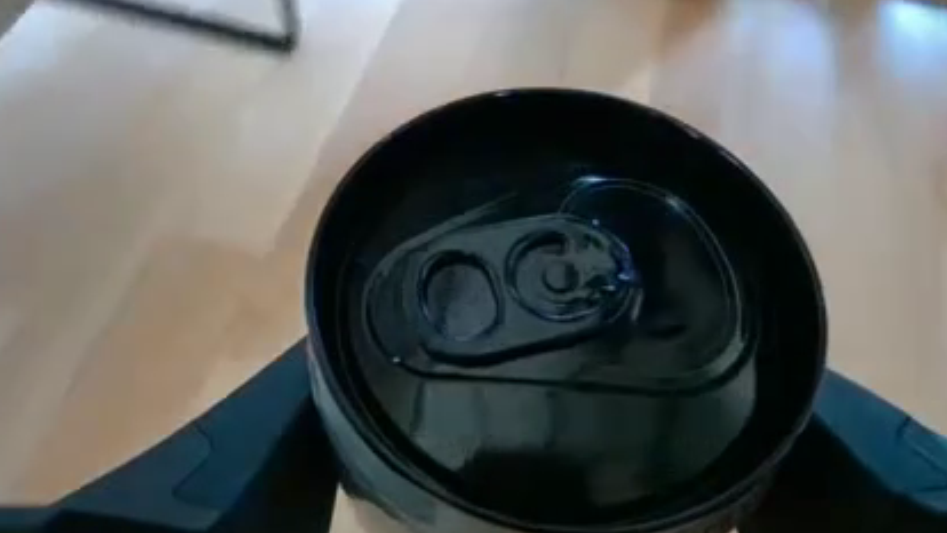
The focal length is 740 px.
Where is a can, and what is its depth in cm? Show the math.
Location: (568, 303)
Edge pixels: (337, 451), (791, 224)
Size in pixels = √((791 - 337)² + (451 - 224)²) = 508 px
Physical size ≈ 5.5 cm
Distance from the camera = focal length × physical size / size in pixels = 740 × 5.5 / 508 = 8.0 cm
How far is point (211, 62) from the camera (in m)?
0.372
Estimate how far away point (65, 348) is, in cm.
28.6
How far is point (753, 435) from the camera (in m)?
0.077
